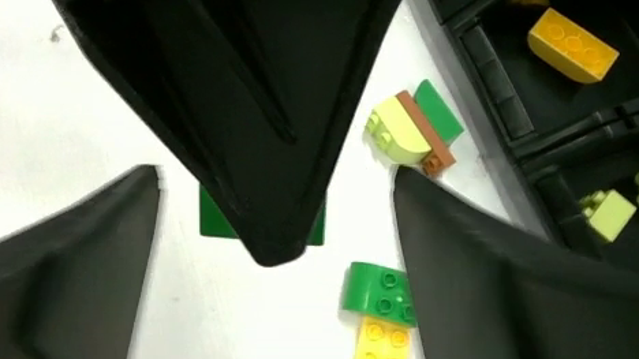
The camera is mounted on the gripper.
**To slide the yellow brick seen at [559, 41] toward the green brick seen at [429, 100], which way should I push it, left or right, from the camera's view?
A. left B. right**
A

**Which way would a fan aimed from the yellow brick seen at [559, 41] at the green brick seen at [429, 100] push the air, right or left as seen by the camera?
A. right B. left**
B

